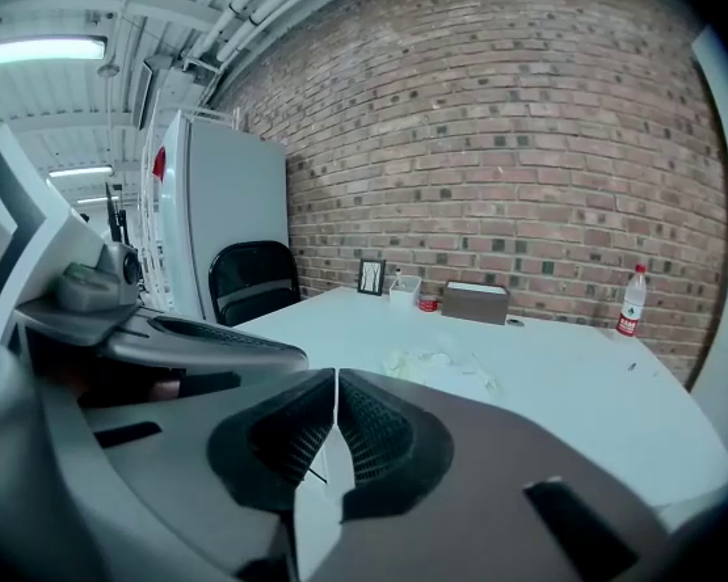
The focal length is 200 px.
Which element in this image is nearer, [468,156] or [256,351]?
[256,351]

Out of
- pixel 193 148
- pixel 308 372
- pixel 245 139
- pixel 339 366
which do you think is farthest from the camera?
pixel 245 139

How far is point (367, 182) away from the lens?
753mm

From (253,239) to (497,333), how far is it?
3.180 ft

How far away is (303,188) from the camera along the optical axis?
3.013 ft

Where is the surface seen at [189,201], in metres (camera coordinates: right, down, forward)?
(-0.619, -0.316, 0.508)

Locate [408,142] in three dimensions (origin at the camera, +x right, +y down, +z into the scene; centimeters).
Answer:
(18.0, -55.4, 62.8)

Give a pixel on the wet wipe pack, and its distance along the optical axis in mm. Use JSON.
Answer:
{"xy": [433, 365], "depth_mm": 299}

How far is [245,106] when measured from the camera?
0.981 metres

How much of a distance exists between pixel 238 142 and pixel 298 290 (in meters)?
0.777

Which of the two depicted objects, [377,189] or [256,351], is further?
[377,189]

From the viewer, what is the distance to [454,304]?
1.964 ft

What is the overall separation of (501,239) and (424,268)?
0.951 ft

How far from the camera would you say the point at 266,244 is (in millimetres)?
801

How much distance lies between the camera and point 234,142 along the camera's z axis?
1.929 ft

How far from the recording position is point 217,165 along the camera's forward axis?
55.7 centimetres

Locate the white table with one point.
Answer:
(579,399)

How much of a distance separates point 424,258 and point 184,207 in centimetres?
91.1

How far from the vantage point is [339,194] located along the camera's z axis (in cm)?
83.4
